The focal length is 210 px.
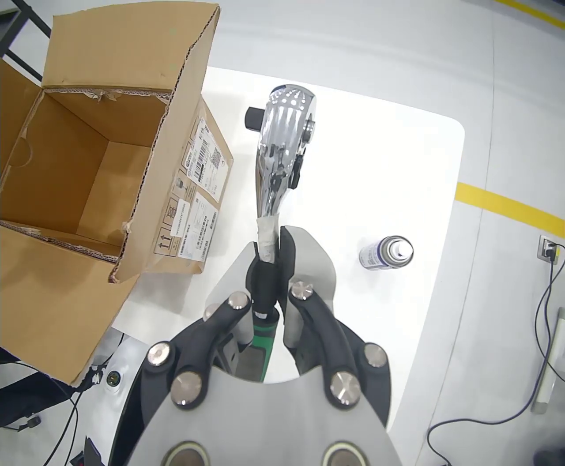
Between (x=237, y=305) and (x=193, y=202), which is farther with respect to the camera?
(x=193, y=202)

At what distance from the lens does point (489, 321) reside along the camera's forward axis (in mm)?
881

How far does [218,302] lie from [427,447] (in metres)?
1.31

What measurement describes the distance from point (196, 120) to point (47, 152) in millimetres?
312

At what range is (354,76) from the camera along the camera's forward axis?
1122 millimetres

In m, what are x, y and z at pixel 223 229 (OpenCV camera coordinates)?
(-0.103, -0.014, 0.407)

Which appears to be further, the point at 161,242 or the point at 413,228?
the point at 413,228

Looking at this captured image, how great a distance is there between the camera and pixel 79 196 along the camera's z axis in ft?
1.37

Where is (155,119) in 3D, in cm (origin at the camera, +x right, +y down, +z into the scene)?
(-19.6, -19.1, 33.0)

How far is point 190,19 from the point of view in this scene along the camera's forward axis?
25.3cm

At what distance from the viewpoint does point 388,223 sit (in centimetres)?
37.9

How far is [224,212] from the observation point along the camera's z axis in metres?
0.41

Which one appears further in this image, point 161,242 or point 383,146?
point 383,146

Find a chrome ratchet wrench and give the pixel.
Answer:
[283,150]

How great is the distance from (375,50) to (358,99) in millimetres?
1159

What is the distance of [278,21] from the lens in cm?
123.6

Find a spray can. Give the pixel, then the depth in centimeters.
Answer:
(386, 253), 28.1 centimeters

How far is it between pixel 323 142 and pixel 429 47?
56.12 inches

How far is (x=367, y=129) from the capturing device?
1.338ft
